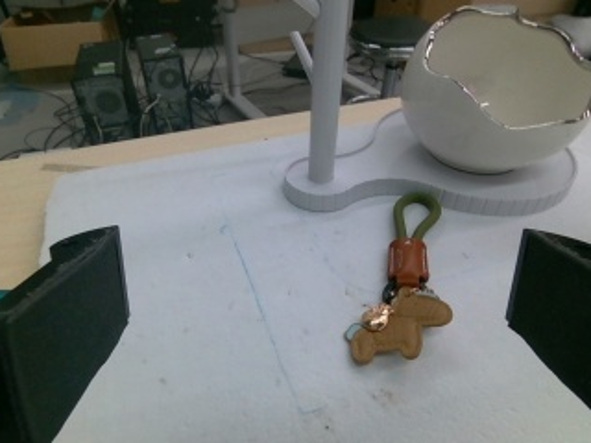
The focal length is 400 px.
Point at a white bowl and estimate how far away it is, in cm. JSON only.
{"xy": [501, 85], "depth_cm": 33.9}
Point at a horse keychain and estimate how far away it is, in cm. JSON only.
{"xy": [410, 309], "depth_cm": 22.0}
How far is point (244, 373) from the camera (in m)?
0.208
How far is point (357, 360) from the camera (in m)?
0.209
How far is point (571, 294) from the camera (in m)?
0.077
